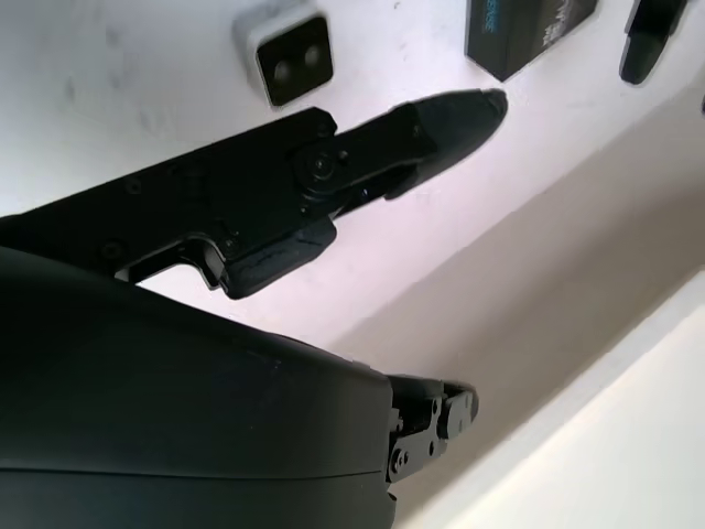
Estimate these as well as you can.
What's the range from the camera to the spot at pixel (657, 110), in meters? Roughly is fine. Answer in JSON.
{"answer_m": 0.77}
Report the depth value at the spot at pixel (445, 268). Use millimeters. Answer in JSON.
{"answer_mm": 712}
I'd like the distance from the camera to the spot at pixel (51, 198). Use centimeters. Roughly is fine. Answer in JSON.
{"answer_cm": 21}
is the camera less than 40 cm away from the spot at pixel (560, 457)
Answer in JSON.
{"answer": false}
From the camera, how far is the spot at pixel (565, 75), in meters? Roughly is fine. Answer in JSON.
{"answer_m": 0.45}
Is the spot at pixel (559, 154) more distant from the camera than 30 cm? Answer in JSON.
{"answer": true}
